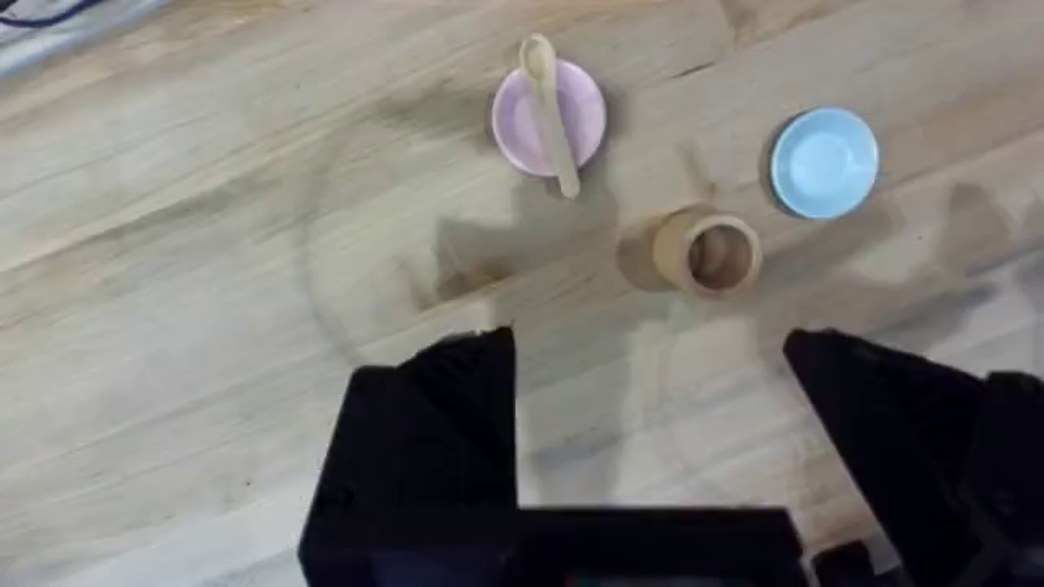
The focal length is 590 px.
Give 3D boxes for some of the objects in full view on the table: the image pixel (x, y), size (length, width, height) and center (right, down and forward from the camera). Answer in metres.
- wooden cup: [707, 251], [0.064, 0.054, 0.057], [0.126, -0.030, 0.418] m

